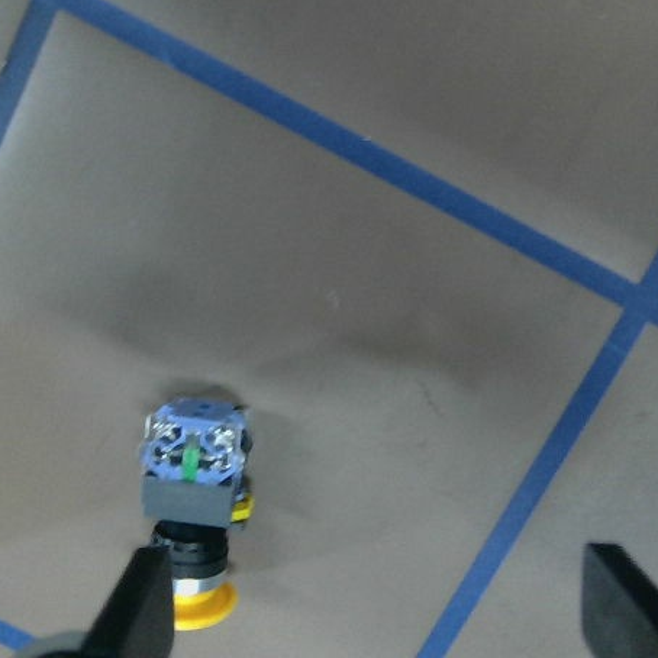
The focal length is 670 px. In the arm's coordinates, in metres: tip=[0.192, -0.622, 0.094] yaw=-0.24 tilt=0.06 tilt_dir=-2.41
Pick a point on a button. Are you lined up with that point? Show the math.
Button: pixel (197, 484)
Where the gripper would land: (370, 426)
Gap right in the image: about -0.059 m
Gap up in the image: about -0.010 m
Image right, in the arm's axes = (cos(yaw), sin(yaw)) = (cos(-0.24), sin(-0.24)) = (0.971, -0.238)
Image up, in the arm's axes = (-sin(yaw), cos(yaw)) = (0.238, 0.971)
Move = gap right * image right + gap up * image up = -0.059 * (0.971, -0.238) + (-0.010) * (0.238, 0.971) = (-0.060, 0.004) m
Goal = tip + move = (0.192, -0.622) + (-0.060, 0.004) = (0.132, -0.618) m
Distance to move = sqrt((-0.060)^2 + 0.004^2) = 0.060 m
Lined up (within 0.02 m)? 0.060 >= 0.02, so no
